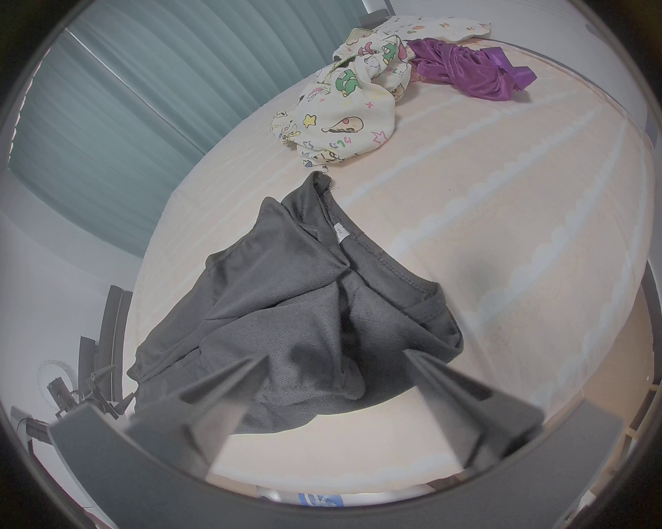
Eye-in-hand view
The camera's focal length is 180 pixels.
[request] how much deeper in the frame is the spot at <261, 309> than the spot at <397, 320>
Report lengths in inches.
[reply] The spot at <261, 309> is 2.0 inches farther back.
[request] Camera-to-spot at <316, 240> range? Report lengths in inches.
[reply] It's about 5.6 inches away.
[request] Looking at this photo, would you say the spot at <211, 118> is nearer to the camera than the spot at <346, 258>?
[reply] nope
[request] which of the spot at <230, 166> and the spot at <450, 206> does the camera see from farther away
[reply] the spot at <230, 166>
[request] Distance of the spot at <316, 240> relative to the spot at <261, 309>? Report lengths in inches.
[reply] Looks like 3.1 inches.
